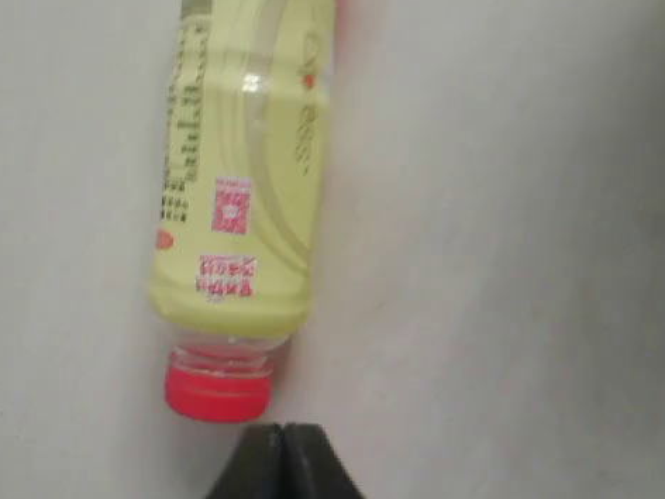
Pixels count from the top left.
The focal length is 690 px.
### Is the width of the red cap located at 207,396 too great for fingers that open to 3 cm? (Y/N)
N

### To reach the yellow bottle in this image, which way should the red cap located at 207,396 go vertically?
up

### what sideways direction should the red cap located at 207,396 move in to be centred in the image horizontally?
right

